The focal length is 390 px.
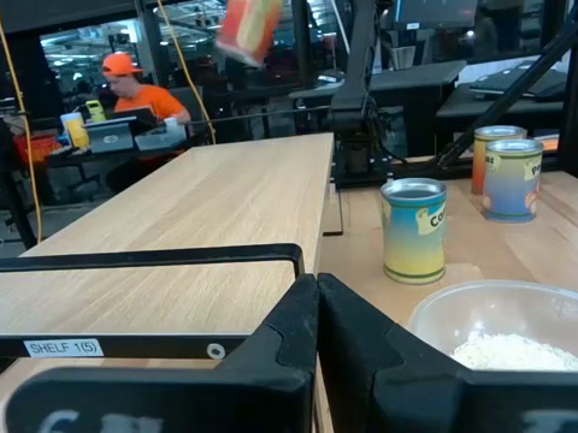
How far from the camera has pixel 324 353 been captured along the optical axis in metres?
0.088

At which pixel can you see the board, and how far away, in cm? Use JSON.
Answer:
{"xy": [177, 217], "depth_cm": 28.3}

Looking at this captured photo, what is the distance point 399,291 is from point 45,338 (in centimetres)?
34.1

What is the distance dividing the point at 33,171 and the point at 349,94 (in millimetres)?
1857

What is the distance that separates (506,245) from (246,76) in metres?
3.223

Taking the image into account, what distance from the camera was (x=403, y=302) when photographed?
0.398 metres

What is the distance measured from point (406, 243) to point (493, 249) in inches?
5.32

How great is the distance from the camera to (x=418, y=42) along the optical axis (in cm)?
146.6

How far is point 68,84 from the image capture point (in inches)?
130.47

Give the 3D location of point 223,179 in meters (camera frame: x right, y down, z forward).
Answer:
(-0.062, -0.034, 0.362)

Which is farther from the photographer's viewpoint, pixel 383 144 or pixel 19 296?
pixel 383 144

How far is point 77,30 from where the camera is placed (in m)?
3.192

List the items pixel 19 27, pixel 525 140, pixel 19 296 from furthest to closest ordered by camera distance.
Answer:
pixel 19 27, pixel 525 140, pixel 19 296

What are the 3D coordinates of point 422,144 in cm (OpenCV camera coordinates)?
(37.7, -20.4, 112.2)

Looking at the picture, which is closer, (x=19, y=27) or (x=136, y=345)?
(x=136, y=345)

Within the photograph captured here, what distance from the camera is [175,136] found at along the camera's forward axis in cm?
206.6

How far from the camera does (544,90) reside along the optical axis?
93.0 cm

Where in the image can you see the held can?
(248, 28)

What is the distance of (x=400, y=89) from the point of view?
1077mm
